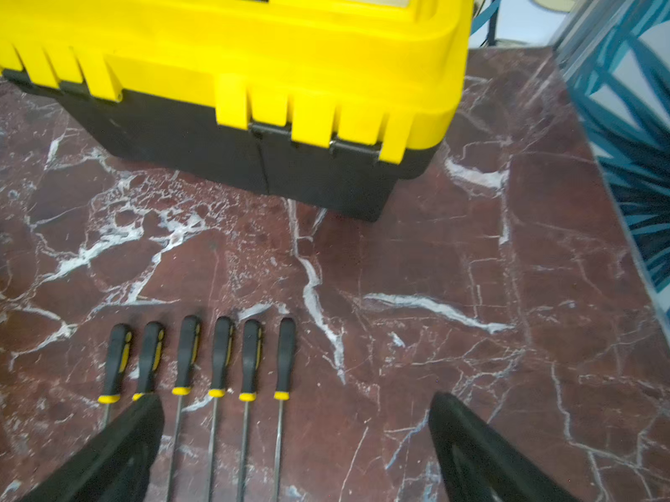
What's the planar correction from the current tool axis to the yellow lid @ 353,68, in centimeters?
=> The gripper should go 2.9cm to the right and 10.0cm up.
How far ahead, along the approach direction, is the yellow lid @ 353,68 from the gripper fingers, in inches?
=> Approx. 4.3in.
